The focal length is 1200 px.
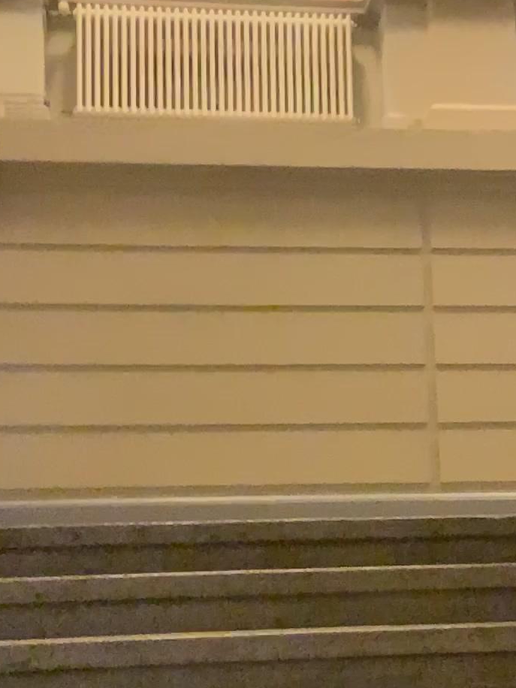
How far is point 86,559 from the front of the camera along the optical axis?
3284 mm

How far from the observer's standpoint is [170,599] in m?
3.06

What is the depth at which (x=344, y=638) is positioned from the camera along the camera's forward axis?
113 inches

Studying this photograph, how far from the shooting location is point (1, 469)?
16.5ft

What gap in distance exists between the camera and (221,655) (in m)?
2.74
